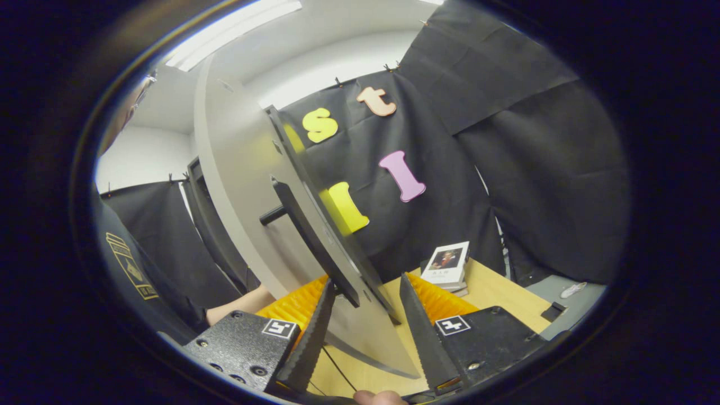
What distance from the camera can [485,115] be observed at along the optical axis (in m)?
0.707

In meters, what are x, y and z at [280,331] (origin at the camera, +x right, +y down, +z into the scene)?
(-0.039, 0.068, 0.060)

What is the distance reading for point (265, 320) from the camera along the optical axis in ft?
0.215

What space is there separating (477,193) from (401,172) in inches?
20.68

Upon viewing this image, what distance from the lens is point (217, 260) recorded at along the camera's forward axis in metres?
0.830

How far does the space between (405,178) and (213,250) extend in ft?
4.281

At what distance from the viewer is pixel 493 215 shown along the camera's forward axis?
951 mm

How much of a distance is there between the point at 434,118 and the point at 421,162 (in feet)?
1.204

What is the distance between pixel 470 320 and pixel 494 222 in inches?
47.50

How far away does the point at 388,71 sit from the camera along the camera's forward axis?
38.42 inches

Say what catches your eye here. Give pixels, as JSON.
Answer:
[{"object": "cabinet door", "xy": [247, 185]}]

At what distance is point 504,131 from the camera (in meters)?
0.681

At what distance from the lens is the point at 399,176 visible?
1004mm

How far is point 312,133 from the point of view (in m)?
1.017

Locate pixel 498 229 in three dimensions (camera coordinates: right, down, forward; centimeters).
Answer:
(90.8, 17.2, 93.5)
